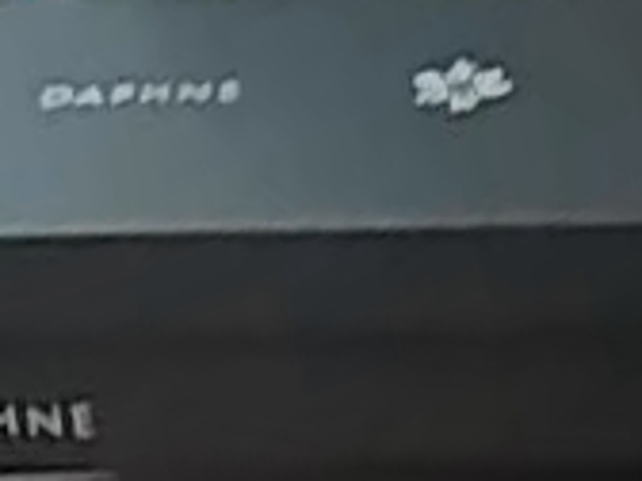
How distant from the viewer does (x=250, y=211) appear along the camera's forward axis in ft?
2.314

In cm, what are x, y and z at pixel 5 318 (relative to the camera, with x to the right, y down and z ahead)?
(-10.2, 2.5, 71.2)

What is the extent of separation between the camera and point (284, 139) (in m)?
0.748

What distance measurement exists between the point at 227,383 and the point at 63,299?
61 mm

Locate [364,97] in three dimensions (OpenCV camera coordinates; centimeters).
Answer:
(1.5, -4.9, 75.9)

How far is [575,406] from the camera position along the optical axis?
72.2 centimetres

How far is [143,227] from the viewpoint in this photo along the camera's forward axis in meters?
0.698

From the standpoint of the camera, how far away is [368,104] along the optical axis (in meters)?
0.755

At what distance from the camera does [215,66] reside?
770 mm

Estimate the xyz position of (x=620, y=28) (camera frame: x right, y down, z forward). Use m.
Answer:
(0.110, -0.078, 0.811)

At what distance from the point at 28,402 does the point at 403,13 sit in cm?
19.7

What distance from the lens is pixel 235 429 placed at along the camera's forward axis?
0.735 meters

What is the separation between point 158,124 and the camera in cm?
76.5

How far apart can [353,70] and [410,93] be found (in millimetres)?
21

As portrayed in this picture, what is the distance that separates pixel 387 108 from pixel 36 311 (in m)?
0.141

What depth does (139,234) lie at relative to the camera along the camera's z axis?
0.699 m
